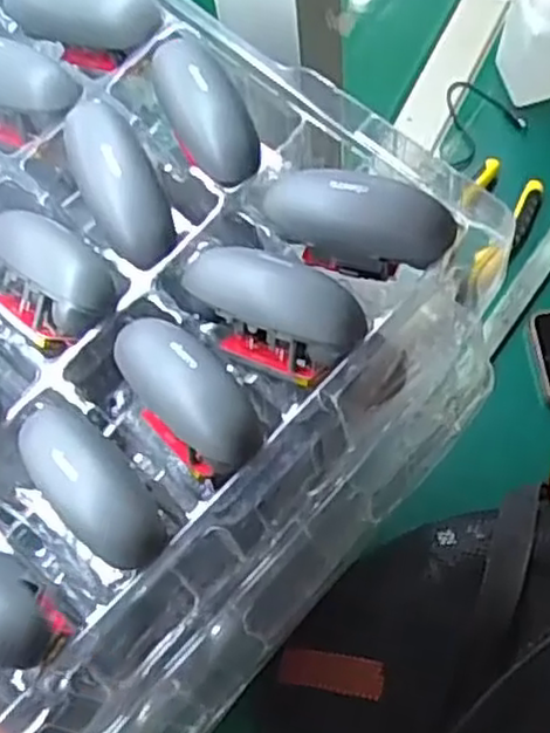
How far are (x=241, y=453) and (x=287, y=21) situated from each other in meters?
0.184

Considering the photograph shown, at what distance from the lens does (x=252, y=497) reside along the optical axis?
248mm

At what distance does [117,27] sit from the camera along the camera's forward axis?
1.054ft

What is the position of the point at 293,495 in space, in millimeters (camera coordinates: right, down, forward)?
(6, 44, 278)

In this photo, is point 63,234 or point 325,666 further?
point 325,666

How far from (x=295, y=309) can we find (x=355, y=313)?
0.019m

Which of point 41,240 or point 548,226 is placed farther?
point 548,226

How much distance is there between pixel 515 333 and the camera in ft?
2.113

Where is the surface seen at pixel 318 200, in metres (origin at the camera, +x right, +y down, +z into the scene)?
(0.015, -0.055, 0.283)

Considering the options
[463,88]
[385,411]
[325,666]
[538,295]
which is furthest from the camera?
[463,88]

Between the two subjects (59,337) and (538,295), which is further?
(538,295)

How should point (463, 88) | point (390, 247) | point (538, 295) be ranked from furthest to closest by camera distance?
point (463, 88) > point (538, 295) > point (390, 247)

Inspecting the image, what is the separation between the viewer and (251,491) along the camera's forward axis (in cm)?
24.8

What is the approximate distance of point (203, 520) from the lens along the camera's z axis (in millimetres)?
246

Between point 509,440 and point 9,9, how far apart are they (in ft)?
1.414

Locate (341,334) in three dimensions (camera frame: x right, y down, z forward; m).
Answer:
(0.021, -0.010, 0.264)

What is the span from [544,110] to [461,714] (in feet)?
1.627

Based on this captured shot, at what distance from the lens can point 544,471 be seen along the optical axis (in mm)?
593

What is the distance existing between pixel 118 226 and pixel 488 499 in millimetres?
394

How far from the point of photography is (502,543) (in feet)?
1.662

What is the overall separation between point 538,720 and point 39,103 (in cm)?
45.1

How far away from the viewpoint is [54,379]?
27.2 cm

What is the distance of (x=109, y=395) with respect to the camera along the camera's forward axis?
0.984 feet
